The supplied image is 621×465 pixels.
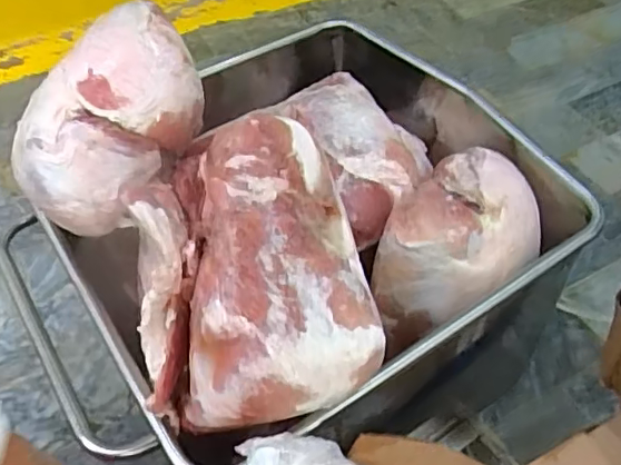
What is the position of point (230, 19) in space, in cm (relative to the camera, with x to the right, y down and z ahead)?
(-31.1, -83.2, 245.4)

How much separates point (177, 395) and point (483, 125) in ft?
2.27

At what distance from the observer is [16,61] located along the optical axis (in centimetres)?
227.8

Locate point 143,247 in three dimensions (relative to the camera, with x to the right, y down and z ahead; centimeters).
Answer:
(-20.5, 1.8, 77.2)

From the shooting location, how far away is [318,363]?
61.5 cm

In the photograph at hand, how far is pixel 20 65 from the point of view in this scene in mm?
2266

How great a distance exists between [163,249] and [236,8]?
6.627 ft

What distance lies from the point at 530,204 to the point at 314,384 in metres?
0.45

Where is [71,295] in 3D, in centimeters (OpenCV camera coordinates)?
(-61.4, 16.2, 161.9)

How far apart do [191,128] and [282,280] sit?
0.864ft

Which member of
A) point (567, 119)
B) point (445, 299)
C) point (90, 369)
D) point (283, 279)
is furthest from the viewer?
point (567, 119)

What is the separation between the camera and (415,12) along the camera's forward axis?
2260 mm

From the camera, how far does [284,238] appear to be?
635mm

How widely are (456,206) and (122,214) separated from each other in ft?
1.40

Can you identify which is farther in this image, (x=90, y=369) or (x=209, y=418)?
(x=90, y=369)

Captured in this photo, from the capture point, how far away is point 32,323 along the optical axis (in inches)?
32.59

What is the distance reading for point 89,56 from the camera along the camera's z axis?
0.73 m

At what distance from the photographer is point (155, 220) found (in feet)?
2.08

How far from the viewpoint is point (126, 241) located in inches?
44.63

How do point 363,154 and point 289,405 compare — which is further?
point 363,154

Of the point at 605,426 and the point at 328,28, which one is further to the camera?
the point at 328,28

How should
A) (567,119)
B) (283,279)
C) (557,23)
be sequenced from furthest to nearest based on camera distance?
(557,23) > (567,119) > (283,279)

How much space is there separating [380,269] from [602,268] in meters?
0.97
